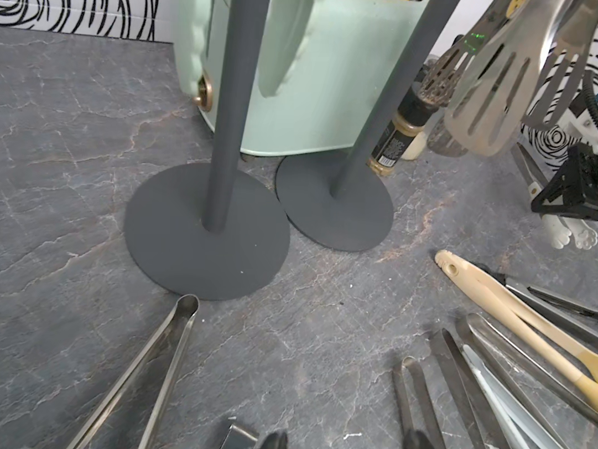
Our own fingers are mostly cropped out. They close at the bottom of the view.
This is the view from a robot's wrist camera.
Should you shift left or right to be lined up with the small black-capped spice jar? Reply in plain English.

From what I can see, right.

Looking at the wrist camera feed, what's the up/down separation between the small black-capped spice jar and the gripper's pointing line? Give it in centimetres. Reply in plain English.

You need 1.1 cm up.

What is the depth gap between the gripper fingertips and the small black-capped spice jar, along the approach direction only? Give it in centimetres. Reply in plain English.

The small black-capped spice jar is 34.9 cm ahead.

